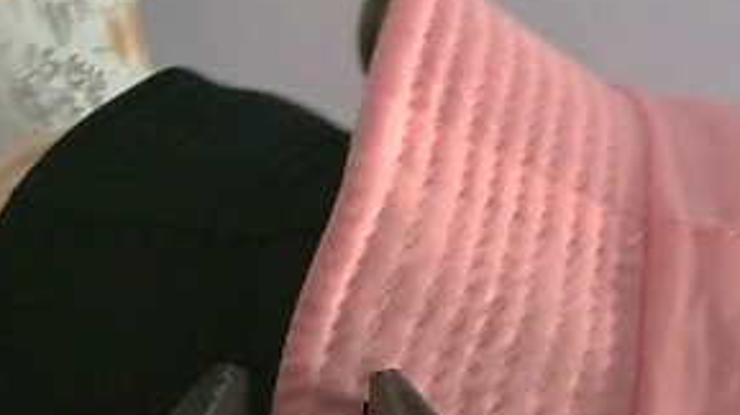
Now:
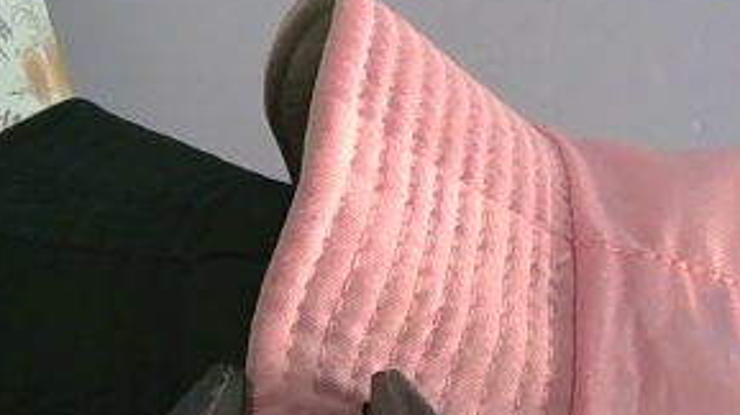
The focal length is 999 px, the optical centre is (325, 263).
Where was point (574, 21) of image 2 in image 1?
[650, 15]
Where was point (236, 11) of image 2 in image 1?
out of view
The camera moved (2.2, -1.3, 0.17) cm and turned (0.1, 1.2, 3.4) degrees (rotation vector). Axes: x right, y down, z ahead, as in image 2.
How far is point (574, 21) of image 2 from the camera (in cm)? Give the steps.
In image 1: (650, 15)
Lens distortion: small
Without the rotation = (650, 15) rotated by (-0.1, -1.2, -3.4) degrees = (612, 0)
Shift in x = 612 - 574 = 38 px
Pixels from centre = 612 - 325 = 287 px
Depth = (focal length * move right - pixels from centre * move ahead) / shift = (999 * 2.2 - 287 * 0.17) / 38 = (2197.8 - 48.79) / 38 = 2149.01 / 38 = 56.6 cm
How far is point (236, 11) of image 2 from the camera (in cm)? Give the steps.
In image 1: out of view, so can't triangulate
Depth by eye ~ 58.7 cm
